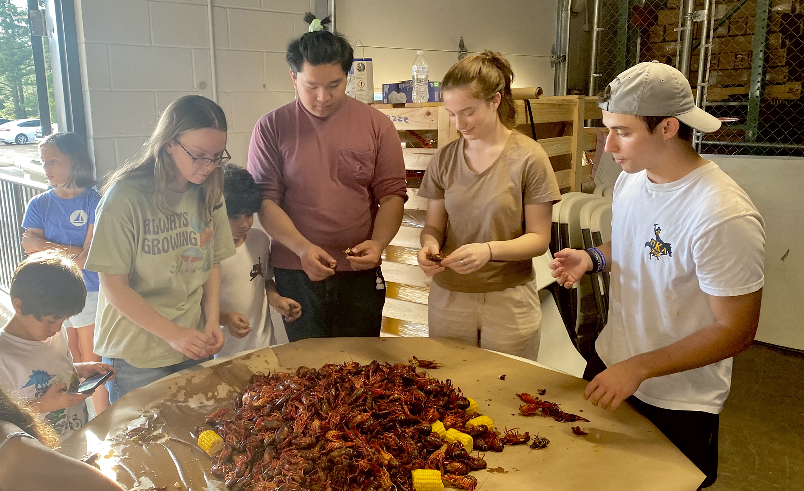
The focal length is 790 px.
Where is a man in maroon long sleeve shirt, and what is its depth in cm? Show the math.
Location: (328, 193)
Opposite edges: (313, 24), (338, 336)
Size in pixels = √((338 − 313)² + (336 − 24)²) = 313 px
Actual size ≈ 94.9 cm
Distance from the camera = focal length × actual size ÷ size in pixels = 790 × 94.9 ÷ 313 = 239.5 cm
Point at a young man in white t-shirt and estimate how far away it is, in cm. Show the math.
Location: (670, 267)
Opposite edges: (657, 64), (702, 486)
Size in pixels = √((702 − 657)² + (486 − 64)²) = 424 px
Actual size ≈ 101.2 cm
Distance from the camera = focal length × actual size ÷ size in pixels = 790 × 101.2 ÷ 424 = 188.6 cm
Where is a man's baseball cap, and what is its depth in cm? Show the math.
Location: (657, 95)
Opposite edges: (609, 84), (719, 121)
Size in pixels = √((719 − 609)² + (121 − 84)²) = 116 px
Actual size ≈ 27.6 cm
Distance from the camera = focal length × actual size ÷ size in pixels = 790 × 27.6 ÷ 116 = 188.0 cm
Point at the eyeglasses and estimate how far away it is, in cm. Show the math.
Location: (206, 160)
Opposite edges: (176, 141), (227, 162)
Size in pixels = √((227 − 176)² + (162 − 141)²) = 55 px
Actual size ≈ 12.4 cm
Distance from the camera = focal length × actual size ÷ size in pixels = 790 × 12.4 ÷ 55 = 178.1 cm
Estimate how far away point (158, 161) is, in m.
1.730
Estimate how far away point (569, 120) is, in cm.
353.3
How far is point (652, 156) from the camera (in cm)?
189.9
